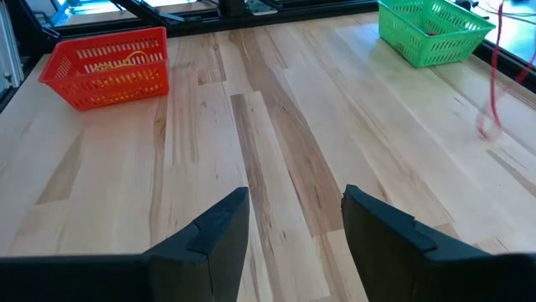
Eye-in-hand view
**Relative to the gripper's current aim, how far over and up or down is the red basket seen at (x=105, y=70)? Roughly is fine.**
221 mm left / 32 mm up

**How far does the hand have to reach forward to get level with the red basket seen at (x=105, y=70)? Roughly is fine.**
254 mm

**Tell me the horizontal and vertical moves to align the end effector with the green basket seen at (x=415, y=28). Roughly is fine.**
198 mm right / 85 mm up

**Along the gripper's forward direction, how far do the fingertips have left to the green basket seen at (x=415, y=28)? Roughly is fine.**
337 mm

